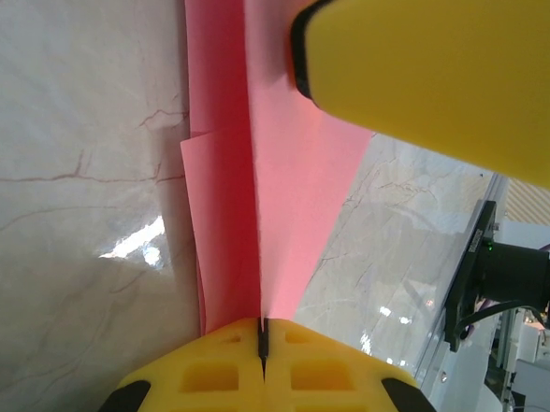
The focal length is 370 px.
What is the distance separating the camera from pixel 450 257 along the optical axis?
320 mm

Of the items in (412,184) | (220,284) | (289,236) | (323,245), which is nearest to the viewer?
(220,284)

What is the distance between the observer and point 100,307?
2.46 inches

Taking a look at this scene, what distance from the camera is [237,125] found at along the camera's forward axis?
3.12 inches

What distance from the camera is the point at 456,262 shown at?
1.149ft

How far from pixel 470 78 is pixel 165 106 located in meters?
0.049

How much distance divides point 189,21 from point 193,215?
0.124 feet

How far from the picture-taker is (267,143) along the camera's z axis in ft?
0.283

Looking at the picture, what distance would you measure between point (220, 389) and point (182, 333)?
0.58 inches

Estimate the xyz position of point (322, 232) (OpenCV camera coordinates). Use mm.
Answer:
(16, 9, 123)

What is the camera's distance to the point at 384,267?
0.597 ft

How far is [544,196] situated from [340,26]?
71.3 cm

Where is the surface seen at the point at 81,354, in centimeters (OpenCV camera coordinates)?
(-3.3, 2.5, 6.1)

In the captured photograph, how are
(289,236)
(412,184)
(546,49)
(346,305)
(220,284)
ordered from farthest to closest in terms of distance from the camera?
(412,184)
(346,305)
(289,236)
(220,284)
(546,49)

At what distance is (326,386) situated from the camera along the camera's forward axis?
0.072m

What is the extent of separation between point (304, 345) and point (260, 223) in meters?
0.031

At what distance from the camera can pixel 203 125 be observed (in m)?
0.074

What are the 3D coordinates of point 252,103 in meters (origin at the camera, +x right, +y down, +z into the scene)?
(-0.005, -0.022, 0.077)

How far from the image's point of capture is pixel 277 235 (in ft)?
0.326

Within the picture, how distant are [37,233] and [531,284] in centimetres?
41.8

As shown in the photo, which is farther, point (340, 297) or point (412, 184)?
point (412, 184)

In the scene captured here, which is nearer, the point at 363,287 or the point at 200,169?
the point at 200,169

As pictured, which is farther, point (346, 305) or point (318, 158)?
point (346, 305)
